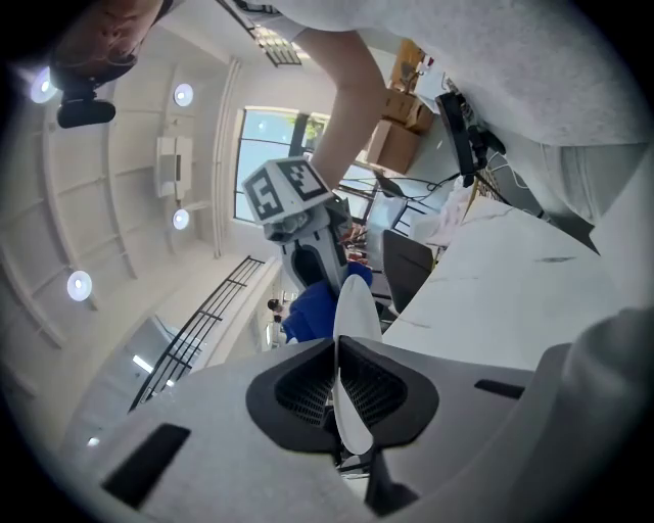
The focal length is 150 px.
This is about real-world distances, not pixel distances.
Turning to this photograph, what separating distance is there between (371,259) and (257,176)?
11.770 ft

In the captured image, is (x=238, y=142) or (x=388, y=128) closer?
(x=388, y=128)

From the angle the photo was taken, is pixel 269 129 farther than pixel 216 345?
Yes

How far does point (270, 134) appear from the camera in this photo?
11.487 ft

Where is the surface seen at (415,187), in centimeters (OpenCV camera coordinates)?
(129.9, -116.7, 214.0)

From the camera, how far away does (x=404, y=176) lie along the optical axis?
8.511ft

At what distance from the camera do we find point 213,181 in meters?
3.56

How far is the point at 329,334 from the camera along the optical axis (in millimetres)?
175

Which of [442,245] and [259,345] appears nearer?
[442,245]

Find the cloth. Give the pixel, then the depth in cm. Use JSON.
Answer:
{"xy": [312, 313], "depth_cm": 17.8}

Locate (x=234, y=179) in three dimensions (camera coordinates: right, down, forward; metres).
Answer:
(-3.201, -2.682, 4.212)

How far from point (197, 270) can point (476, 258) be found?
19.899ft

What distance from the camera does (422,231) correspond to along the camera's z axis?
134.0 centimetres

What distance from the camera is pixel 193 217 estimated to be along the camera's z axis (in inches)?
163.27

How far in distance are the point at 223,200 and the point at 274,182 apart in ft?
18.65

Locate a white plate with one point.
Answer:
[355, 305]

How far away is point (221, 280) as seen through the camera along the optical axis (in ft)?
13.56

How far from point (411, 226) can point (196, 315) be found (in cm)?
467.5

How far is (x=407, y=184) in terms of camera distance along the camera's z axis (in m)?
2.44
